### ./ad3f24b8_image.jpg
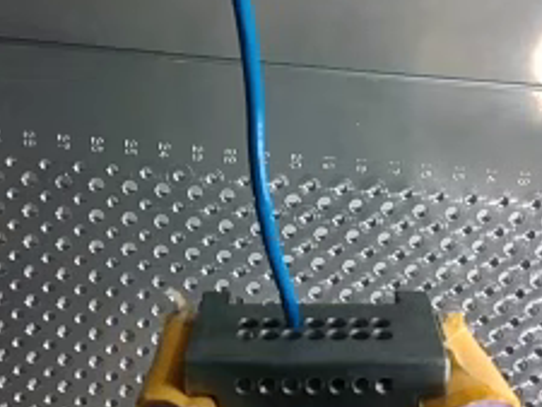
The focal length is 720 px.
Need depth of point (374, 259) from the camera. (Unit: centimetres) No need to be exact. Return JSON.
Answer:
{"value_cm": 46}
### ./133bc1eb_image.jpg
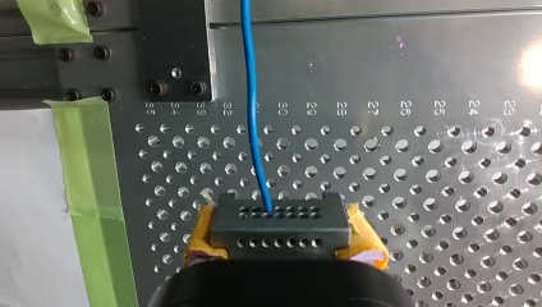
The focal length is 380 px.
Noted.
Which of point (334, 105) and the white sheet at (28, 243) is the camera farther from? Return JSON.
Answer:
{"value": "white sheet at (28, 243)"}
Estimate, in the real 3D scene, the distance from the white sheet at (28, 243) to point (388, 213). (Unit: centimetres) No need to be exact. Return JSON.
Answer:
{"value_cm": 31}
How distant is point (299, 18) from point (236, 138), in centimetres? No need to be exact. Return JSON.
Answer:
{"value_cm": 9}
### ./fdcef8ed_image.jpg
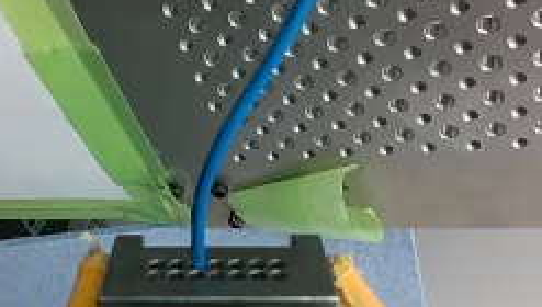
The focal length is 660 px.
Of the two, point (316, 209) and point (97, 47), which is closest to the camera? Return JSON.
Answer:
{"value": "point (97, 47)"}
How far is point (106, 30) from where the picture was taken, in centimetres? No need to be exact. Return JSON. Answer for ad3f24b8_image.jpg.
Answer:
{"value_cm": 42}
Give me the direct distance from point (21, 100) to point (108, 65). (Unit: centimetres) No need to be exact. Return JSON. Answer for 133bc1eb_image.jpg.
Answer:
{"value_cm": 9}
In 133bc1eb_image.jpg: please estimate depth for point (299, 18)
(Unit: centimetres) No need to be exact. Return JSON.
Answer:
{"value_cm": 25}
